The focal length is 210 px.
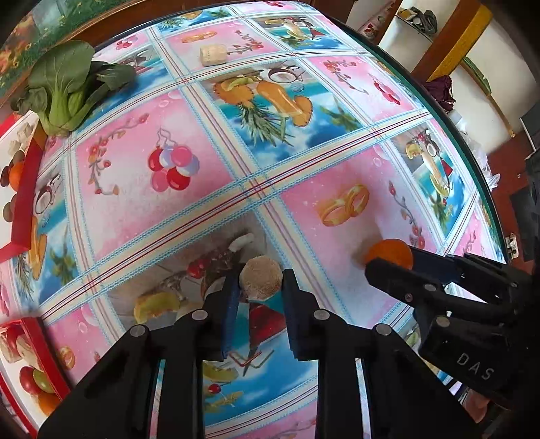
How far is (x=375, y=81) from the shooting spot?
214 mm

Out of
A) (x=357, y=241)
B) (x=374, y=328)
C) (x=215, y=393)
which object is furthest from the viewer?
(x=357, y=241)

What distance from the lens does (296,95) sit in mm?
180

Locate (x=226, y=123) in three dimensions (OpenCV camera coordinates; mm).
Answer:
(-28, -82, 159)

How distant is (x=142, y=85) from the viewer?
0.167m

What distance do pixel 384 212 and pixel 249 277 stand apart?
12.8 centimetres

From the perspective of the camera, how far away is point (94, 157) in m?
0.140

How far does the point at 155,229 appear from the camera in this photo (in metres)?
0.131

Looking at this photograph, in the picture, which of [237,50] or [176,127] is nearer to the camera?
[176,127]

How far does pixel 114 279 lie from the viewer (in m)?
0.118

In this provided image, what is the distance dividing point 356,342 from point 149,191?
0.509ft

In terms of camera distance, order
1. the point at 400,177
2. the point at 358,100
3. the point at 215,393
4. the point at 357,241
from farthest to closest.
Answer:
1. the point at 358,100
2. the point at 400,177
3. the point at 357,241
4. the point at 215,393

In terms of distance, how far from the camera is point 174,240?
13.1 centimetres

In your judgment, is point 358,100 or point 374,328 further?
point 358,100

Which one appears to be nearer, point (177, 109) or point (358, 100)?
point (177, 109)

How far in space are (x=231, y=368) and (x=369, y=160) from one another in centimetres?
20.2

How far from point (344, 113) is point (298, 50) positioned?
0.133 meters

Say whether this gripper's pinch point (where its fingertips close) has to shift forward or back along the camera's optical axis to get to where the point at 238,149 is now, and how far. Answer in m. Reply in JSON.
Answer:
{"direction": "forward", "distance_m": 0.023}

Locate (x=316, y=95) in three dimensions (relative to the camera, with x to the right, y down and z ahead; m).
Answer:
(0.060, -0.132, 0.184)

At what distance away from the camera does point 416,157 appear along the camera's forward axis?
0.594 ft

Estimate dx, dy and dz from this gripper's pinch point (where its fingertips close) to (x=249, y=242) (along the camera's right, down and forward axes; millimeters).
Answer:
(-6, -21, 5)

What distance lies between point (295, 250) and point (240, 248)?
37mm

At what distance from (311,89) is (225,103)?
0.095m

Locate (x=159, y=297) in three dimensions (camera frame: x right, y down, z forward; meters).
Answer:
(-0.066, 0.050, 0.120)

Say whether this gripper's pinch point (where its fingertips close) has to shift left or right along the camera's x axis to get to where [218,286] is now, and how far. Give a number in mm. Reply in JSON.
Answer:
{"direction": "left", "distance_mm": 26}

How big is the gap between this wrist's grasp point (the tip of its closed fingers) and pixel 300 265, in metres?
0.029

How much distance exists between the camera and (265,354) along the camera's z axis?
0.118 metres
